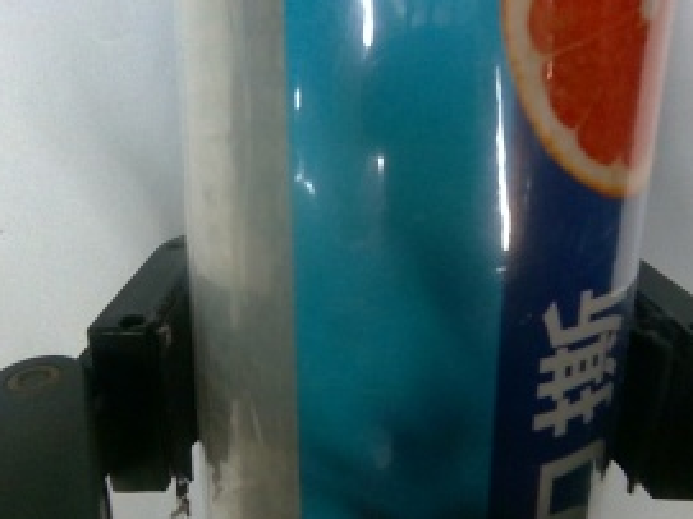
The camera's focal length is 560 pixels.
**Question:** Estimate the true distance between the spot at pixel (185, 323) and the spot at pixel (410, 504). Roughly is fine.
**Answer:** 37 mm

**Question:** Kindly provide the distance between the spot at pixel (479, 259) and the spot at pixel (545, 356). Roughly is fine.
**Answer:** 14 mm

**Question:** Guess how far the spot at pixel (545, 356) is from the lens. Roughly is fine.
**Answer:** 62 mm

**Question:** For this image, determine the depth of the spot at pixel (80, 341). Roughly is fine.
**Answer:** 107 mm

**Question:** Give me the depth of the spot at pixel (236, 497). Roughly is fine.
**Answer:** 73 mm

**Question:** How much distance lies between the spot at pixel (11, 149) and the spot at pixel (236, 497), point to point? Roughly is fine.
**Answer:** 72 mm

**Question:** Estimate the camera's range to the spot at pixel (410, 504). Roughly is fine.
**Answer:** 65 mm

